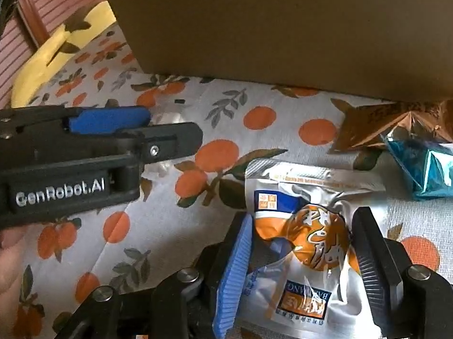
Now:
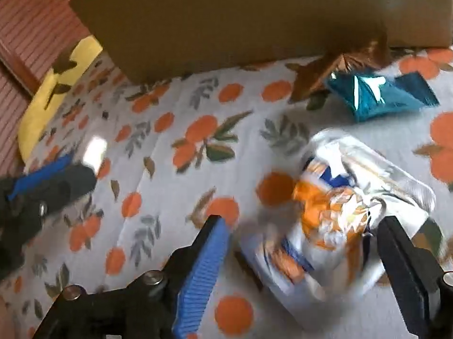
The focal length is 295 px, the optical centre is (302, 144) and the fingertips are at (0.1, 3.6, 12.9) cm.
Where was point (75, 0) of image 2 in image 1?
out of view
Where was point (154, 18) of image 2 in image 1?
[186, 2]
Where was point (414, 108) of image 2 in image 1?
out of view
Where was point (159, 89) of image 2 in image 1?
[172, 87]
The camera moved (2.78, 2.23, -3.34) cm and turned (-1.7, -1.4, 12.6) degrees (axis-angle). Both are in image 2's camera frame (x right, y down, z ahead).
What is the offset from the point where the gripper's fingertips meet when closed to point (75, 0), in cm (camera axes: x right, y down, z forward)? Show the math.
In image 1: out of view, so can't triangulate
Depth by eye ≈ 17.4 cm
Right of the camera ≈ -19.5 cm
Down from the camera ≈ -12.5 cm
Offset = (right, down, depth) − fingertips = (-19.5, -12.5, 17.4) − (0.1, 3.6, 12.9) = (-19.6, -16.1, 4.5) cm
Would closing now pinch that exact spot? no
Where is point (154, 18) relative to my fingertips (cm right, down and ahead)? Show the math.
In image 1: (186, 2)
Lens distortion: too large to triangulate
Depth by eye ≈ 19.2 cm
Right of the camera ≈ -11.4 cm
Down from the camera ≈ -9.8 cm
Offset = (right, down, depth) − fingertips = (-11.4, -9.8, 19.2) − (0.1, 3.6, 12.9) = (-11.5, -13.4, 6.3) cm
Would closing now pinch that exact spot? no
